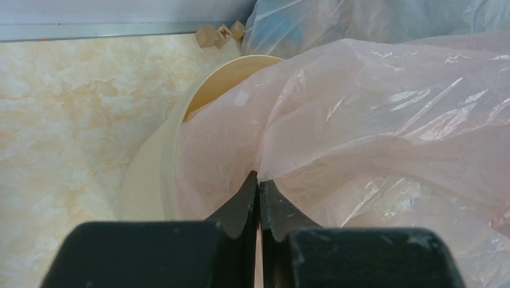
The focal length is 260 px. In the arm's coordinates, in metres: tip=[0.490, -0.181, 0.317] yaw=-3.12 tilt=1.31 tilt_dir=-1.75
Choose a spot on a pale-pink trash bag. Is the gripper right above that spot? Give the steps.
Pale-pink trash bag: pixel (368, 122)
Where the gripper would land: (138, 218)
Offset right in the picture ~ 0.068 m
Offset up in the picture ~ 0.042 m
Picture right, in the arm's axes = (cos(yaw), sin(yaw)) = (cos(-3.12), sin(-3.12)) = (-1.000, -0.022)
Picture up, in the arm's axes = (-sin(yaw), cos(yaw)) = (0.022, -1.000)
Move = offset right * picture right + offset up * picture up = 0.068 * (-1.000, -0.022) + 0.042 * (0.022, -1.000) = (-0.067, -0.043) m
New position = tip + move = (0.490, -0.181) + (-0.067, -0.043) = (0.423, -0.224) m
Length of the move = sqrt((-0.067)**2 + (-0.043)**2) = 0.080 m
Lined up (within 0.02 m)? 0.080 >= 0.02, so no
